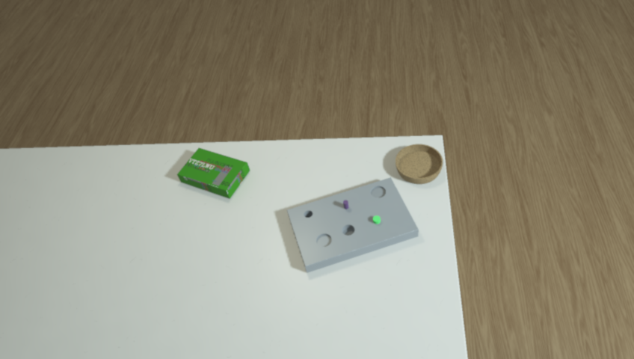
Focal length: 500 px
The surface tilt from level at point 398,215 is 0 degrees.
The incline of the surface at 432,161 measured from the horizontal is 1 degree.
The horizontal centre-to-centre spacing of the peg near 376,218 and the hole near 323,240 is 3.4 inches.
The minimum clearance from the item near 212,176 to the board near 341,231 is 4.4 inches.
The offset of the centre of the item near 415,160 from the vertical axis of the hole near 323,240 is 8.4 inches.
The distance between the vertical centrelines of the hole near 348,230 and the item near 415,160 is 6.9 inches.
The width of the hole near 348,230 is 0.8 inches.
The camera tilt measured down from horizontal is 50 degrees.
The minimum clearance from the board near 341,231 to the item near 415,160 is 0.8 inches.
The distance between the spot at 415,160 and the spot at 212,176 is 13.6 inches.
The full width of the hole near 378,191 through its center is 1.0 inches.
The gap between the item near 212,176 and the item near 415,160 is 9.9 inches.
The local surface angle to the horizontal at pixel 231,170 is 0 degrees.
